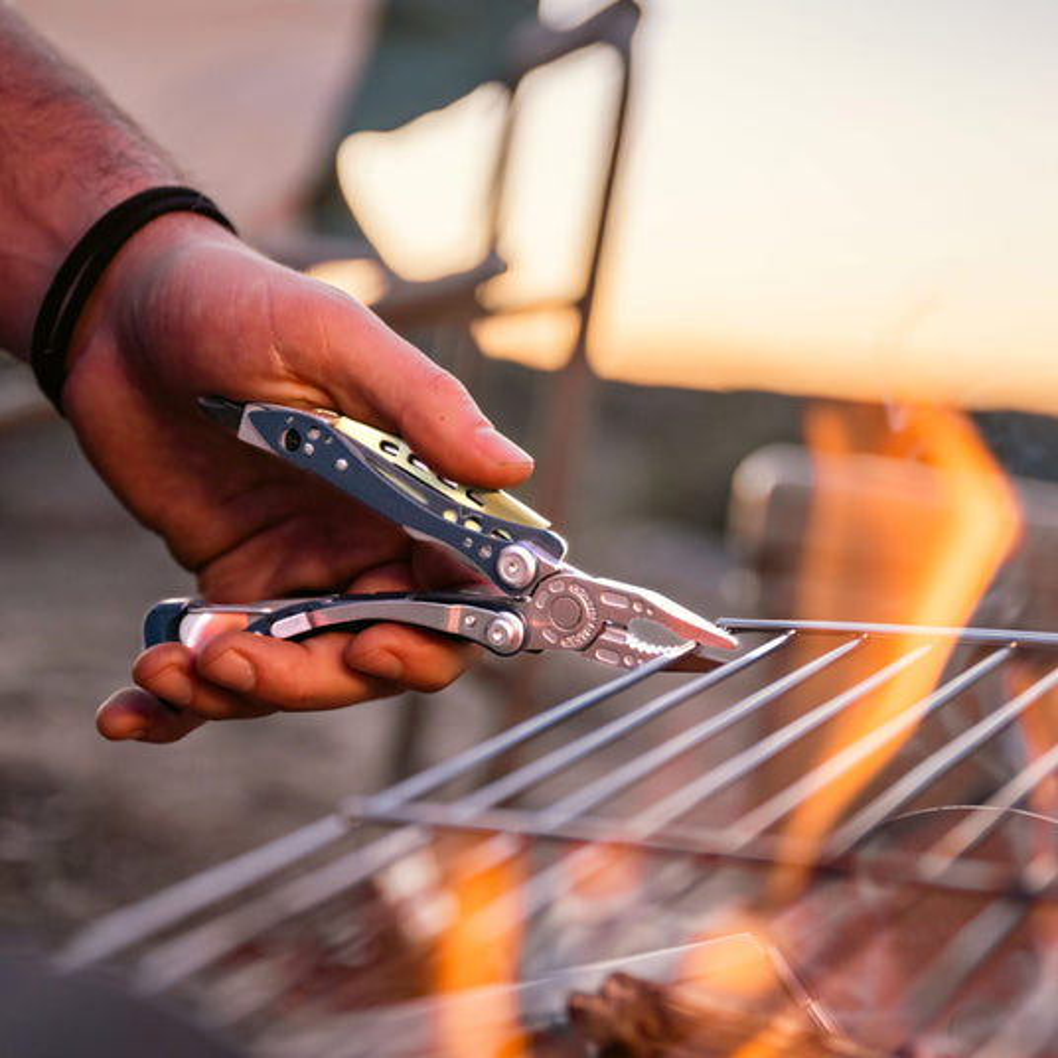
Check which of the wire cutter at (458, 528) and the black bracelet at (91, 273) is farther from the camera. the black bracelet
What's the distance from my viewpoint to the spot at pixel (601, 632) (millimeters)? around 478 millimeters
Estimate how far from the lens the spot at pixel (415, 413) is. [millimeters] around 509 millimeters
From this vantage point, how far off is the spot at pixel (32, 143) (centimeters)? around 64.5 centimeters
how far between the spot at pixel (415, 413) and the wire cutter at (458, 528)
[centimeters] around 3.6 centimeters
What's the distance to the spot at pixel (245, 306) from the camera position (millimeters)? around 557 millimeters
